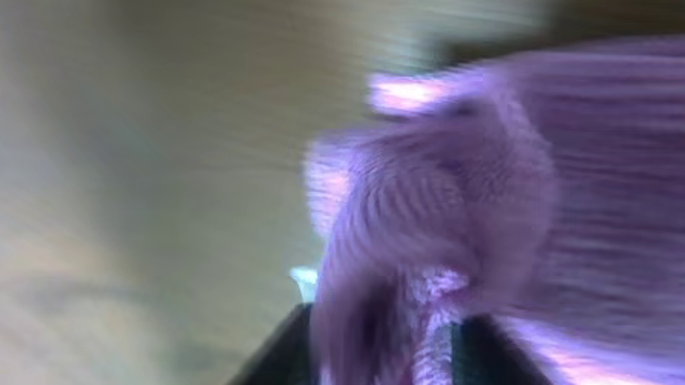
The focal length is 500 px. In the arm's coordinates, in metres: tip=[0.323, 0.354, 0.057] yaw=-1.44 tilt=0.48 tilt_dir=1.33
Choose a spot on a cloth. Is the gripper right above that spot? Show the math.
Cloth: pixel (607, 192)
Where the gripper would land: (379, 340)
Gap right in the picture ≈ 0.036 m
Gap up in the picture ≈ 0.020 m
Picture right, in the arm's axes = (cos(yaw), sin(yaw)) = (cos(-1.44), sin(-1.44)) = (0.130, -0.991)
Picture up, in the arm's axes = (-sin(yaw), cos(yaw)) = (0.991, 0.130)
Move = gap right × picture right + gap up × picture up = 0.036 × (0.130, -0.991) + 0.020 × (0.991, 0.130) = (0.025, -0.033) m
Target = tip + move = (0.323, 0.354) + (0.025, -0.033) = (0.348, 0.321) m
Length of the move = √(0.025² + (-0.033)²) = 0.041 m
Lined up (within 0.02 m)? 0.041 ≥ 0.02, so no
